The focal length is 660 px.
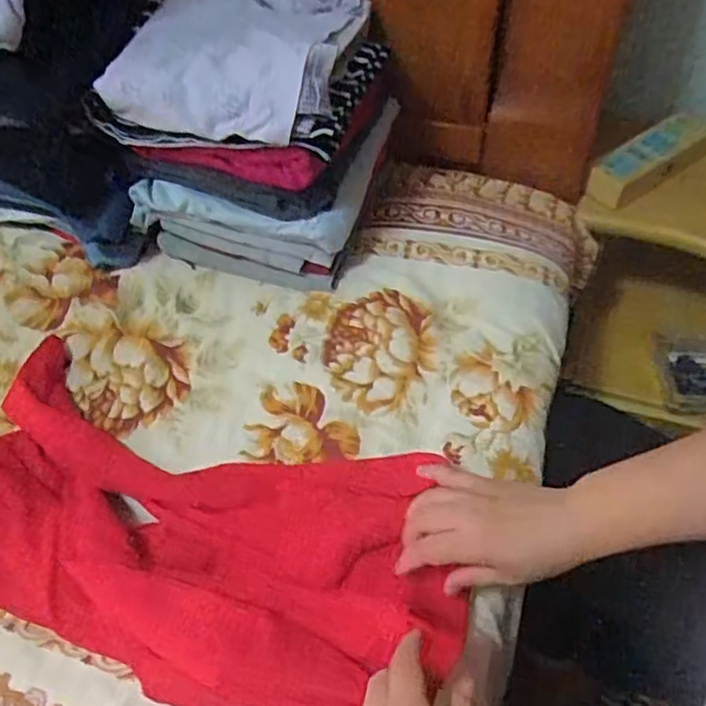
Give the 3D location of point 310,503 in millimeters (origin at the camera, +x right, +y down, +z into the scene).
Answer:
(-36, 128, 552)

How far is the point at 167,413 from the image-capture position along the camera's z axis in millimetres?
633

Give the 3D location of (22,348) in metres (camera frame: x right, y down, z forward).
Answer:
(-0.354, -0.005, 0.686)

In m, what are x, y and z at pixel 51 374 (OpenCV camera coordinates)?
(-0.310, 0.022, 0.658)

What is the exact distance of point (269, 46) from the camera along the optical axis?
57.2 cm

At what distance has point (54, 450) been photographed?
587 millimetres

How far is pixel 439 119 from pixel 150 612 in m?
0.63

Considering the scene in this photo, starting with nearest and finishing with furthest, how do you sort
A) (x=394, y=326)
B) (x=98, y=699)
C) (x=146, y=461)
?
(x=98, y=699) < (x=146, y=461) < (x=394, y=326)

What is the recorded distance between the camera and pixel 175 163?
66.2 cm

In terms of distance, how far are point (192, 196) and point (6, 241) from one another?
26.9 cm

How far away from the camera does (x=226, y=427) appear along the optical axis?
0.62 metres

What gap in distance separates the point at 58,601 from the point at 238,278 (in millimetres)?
383

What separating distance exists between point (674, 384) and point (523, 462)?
362 millimetres

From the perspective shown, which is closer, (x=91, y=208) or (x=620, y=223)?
(x=91, y=208)

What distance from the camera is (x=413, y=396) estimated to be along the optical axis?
2.046 feet

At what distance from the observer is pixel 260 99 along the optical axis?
574 millimetres

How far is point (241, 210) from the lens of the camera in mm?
681

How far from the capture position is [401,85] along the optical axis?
0.76m

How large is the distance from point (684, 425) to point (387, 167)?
1.589 feet

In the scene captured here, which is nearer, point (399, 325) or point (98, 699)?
point (98, 699)

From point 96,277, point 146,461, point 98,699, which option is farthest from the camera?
point 96,277

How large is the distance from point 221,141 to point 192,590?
1.275 ft
